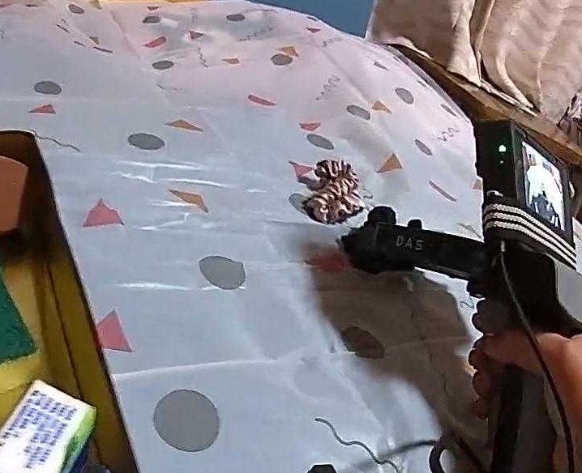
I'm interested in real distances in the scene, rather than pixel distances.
1. How much distance lies between the spot at pixel (66, 355) and the spot at pixel (318, 274), point to point? Roughly is fine.
182 millimeters
2. hey which is further back, the pink scrunchie or the spot at pixel (36, 172)
It may not be in the frame, in which case answer "unknown".
The pink scrunchie
3. Locate the gold box with one point. It may not be in the frame, in which case answer "unknown".
(57, 232)
